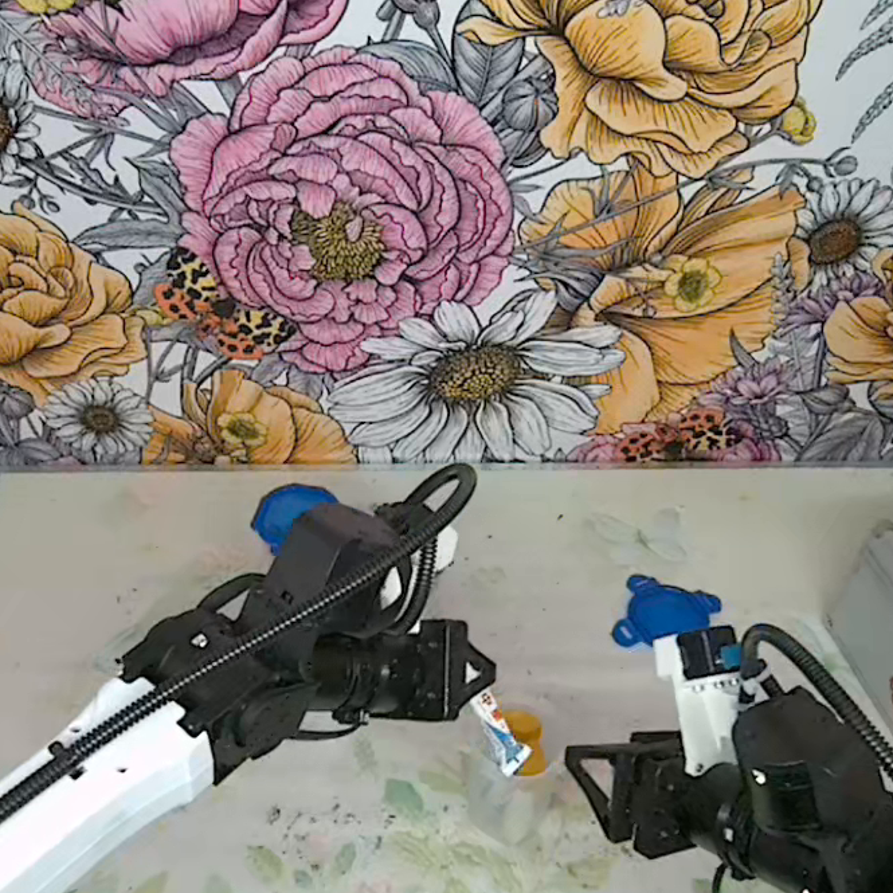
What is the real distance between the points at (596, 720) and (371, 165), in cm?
58.3
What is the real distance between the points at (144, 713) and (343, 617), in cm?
14.0
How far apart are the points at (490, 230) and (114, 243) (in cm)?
38.3
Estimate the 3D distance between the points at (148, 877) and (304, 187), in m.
0.666
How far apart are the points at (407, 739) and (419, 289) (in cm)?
47.1
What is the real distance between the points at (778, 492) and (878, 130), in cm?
43.8
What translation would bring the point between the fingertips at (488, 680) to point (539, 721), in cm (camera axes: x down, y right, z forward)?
5.0, 5.4, 12.6
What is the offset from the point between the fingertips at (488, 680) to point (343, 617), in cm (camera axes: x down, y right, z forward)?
-5.5, -9.7, -15.9
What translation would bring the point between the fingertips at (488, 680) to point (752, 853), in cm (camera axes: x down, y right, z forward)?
8.7, 14.5, -14.3
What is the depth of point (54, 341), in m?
1.134
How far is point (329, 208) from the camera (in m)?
1.010
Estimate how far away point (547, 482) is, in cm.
126.4
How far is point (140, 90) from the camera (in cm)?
92.7
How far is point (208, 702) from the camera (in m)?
0.518
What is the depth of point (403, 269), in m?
1.064
